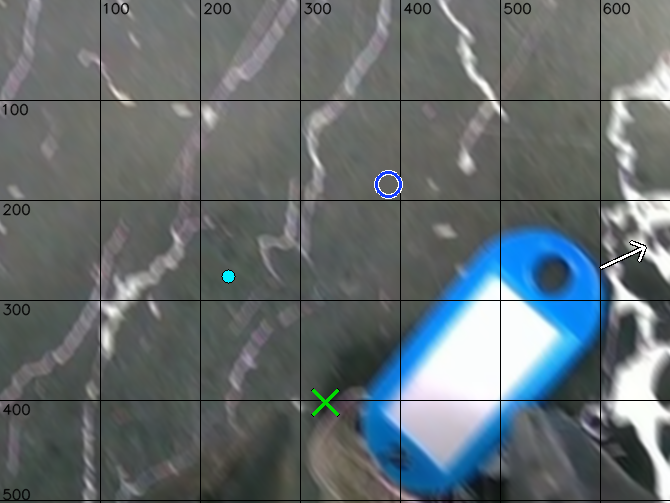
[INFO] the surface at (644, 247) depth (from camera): 6 inches
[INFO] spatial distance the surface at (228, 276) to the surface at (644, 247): 3 inches
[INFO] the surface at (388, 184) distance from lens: 6 inches
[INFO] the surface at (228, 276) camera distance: 7 inches
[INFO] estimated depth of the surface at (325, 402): 6 inches
